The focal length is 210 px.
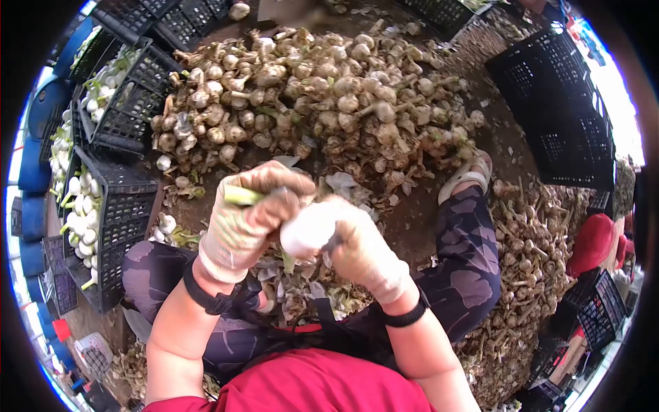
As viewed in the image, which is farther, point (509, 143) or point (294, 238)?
point (509, 143)

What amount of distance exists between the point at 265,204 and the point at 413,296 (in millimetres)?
194

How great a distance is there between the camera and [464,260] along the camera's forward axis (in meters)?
0.302

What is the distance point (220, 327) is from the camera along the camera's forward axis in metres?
0.269

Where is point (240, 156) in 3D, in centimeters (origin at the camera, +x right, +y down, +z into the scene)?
(-25.0, -17.5, 55.2)

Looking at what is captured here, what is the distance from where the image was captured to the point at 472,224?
38.1 cm

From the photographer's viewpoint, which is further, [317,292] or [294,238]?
[317,292]

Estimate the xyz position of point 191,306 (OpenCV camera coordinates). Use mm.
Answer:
(-149, 97, 179)

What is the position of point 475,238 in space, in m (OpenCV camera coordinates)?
(0.291, 0.042, 0.342)

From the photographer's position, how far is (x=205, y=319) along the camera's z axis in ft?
0.644

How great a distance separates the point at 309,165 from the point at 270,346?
43.9 cm

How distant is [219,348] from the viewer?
0.265 metres

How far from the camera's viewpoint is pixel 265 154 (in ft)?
1.862

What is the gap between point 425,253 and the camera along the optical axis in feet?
1.940

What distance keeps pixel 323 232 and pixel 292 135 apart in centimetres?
38.6

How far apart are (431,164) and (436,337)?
49.1 cm

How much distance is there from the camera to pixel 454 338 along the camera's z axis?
10.05 inches

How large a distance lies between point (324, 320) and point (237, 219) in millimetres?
286

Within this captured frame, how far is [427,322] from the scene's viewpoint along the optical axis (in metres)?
0.224

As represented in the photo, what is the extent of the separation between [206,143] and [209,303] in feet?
1.493
